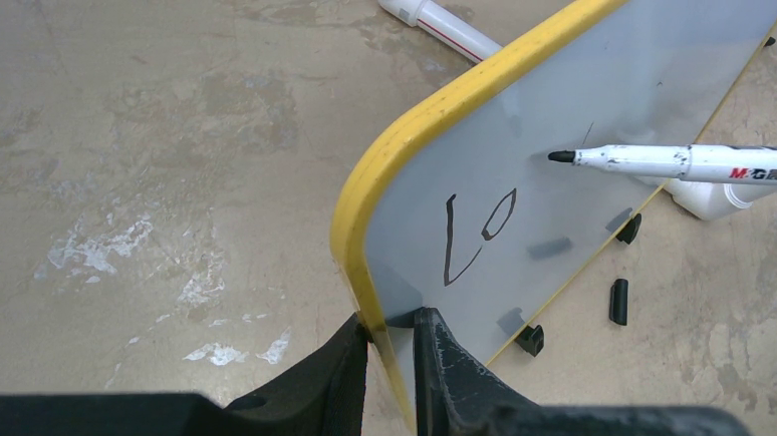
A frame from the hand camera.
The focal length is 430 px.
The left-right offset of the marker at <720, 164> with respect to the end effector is 9 cm right.
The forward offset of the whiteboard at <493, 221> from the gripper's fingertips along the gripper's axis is 2 cm.
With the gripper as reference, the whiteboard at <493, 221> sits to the right.
